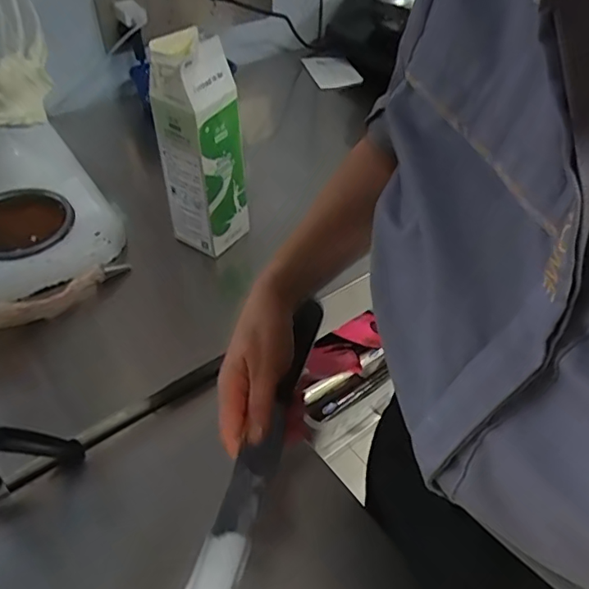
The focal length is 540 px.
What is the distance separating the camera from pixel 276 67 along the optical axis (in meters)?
1.181

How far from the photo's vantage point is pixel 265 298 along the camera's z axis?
1.347 ft

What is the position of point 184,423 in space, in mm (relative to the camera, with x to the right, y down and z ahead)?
(-116, 136, 574)

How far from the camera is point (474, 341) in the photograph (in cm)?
23.1

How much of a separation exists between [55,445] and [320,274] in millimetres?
275

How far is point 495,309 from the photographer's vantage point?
227 millimetres

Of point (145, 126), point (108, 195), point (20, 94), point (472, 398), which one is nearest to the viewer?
point (472, 398)

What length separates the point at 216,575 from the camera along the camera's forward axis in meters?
0.329

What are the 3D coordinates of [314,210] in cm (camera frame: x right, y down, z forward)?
(1.6, -6.8, 44.3)

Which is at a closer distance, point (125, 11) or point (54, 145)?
point (54, 145)

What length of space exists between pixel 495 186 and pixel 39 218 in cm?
67.5

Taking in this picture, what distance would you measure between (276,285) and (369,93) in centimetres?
90.9

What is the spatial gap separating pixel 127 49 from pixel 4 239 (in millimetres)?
414

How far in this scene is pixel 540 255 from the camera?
0.701 ft

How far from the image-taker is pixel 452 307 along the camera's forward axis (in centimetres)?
24.3

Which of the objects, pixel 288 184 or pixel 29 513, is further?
pixel 288 184

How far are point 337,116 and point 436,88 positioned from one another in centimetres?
95.4

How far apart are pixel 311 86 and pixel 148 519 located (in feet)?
3.193

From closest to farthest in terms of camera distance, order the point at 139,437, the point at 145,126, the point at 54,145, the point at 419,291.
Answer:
the point at 419,291, the point at 139,437, the point at 54,145, the point at 145,126

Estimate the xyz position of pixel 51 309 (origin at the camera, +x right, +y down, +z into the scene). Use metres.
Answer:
(-0.278, 0.017, 0.622)

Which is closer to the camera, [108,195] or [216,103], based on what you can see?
[216,103]

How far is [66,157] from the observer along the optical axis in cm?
69.2

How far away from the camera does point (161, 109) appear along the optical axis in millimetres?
572
